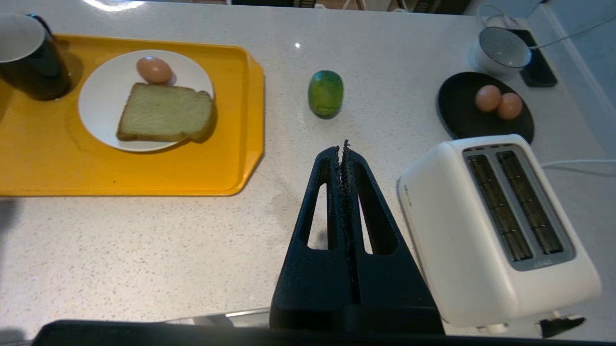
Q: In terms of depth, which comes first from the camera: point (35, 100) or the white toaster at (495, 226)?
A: It looks like the white toaster at (495, 226) is nearer.
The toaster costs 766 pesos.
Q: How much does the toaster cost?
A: The toaster costs 766 pesos.
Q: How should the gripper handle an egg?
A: Gently, with a light squeeze
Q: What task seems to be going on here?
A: Preparing breakfast
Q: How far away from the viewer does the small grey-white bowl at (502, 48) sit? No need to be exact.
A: The depth is 660 millimeters.
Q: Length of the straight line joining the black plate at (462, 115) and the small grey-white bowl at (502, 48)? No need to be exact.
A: About 200 millimeters, straight-line.
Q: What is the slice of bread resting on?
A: The slice of bread is on a white plate.
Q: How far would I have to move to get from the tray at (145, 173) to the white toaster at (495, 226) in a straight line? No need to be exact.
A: Roughly 476 millimeters.
